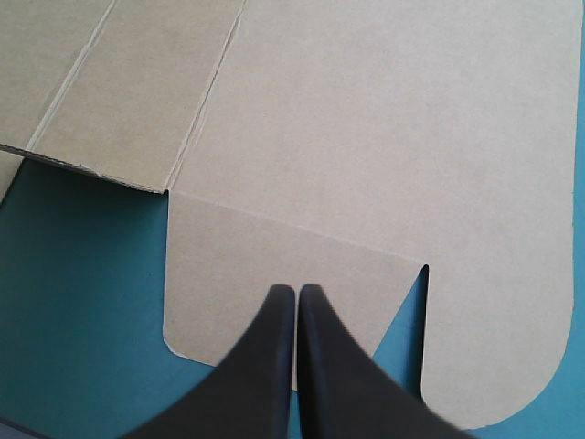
From the spot at <252, 38>, how far is the teal-green cover at <82, 302>?
[A] 128 millimetres
[B] 229 millimetres
[B] 229 millimetres
how about the teal-green cover at <82, 302>, is it farther than 500 millimetres from the camera
[A] No
[B] Yes
[A] No
Is the spot at <238, 291> in front of the spot at <301, 95>, as seen from the camera?
[A] Yes
[B] No
[A] Yes
I'm trying to figure out if the spot at <238, 80> or the spot at <308, 360> is closer to the camera. Which?
[A] the spot at <308, 360>
[B] the spot at <238, 80>
[A] the spot at <308, 360>
Distance of the spot at <252, 38> from the lens?
[A] 361 millimetres
[B] 545 millimetres
[A] 361 millimetres
How far is the spot at <405, 116> away from the spot at <238, 291>?
[A] 183 millimetres
[B] 676 millimetres
[C] 283 millimetres
[D] 438 millimetres
[A] 183 millimetres
what's the real distance the spot at <455, 28> to the spot at <238, 80>
[A] 412 millimetres
[B] 192 millimetres
[B] 192 millimetres
Length of the straight line joining the spot at <308, 360> and the spot at <301, 95>?
[A] 284 millimetres
[B] 173 millimetres
[A] 284 millimetres
